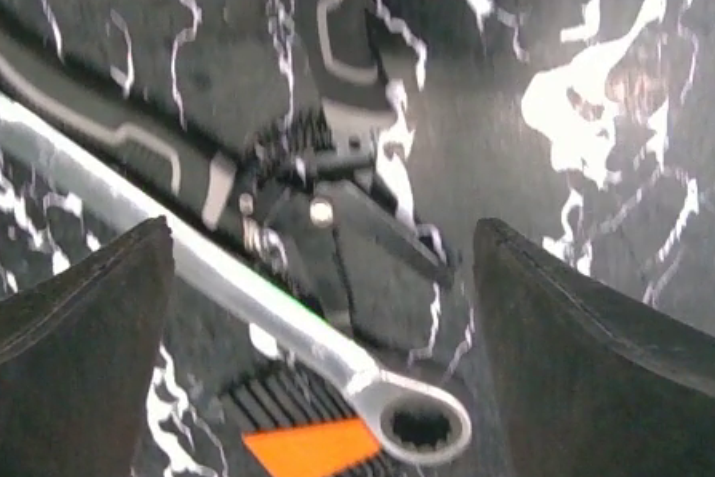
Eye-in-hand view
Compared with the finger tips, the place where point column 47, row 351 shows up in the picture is lower.
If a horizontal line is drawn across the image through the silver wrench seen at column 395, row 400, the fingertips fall above it.
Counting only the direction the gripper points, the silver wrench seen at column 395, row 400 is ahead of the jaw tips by 0.2 inches.
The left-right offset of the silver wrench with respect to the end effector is 1.0 inches to the right.
